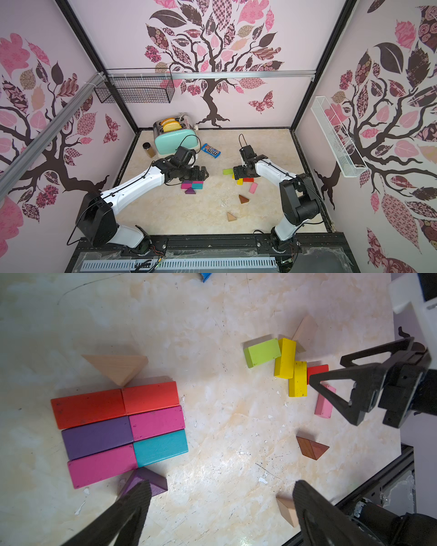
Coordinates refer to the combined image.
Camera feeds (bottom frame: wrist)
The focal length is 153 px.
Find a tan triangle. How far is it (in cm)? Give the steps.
Location: (118, 367)
Edges: (114, 383), (115, 355)
Size in pixels = √((115 - 114)² + (383 - 355)²) = 28 px
True size ≈ 2.6 cm
Distance from the camera = focal length · true size / size in pixels = 153 · 2.6 / 28 = 14.2 cm
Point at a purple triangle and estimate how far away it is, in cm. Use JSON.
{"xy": [155, 481], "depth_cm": 17.8}
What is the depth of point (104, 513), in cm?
6.8
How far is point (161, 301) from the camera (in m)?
0.193
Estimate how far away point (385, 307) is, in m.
0.409
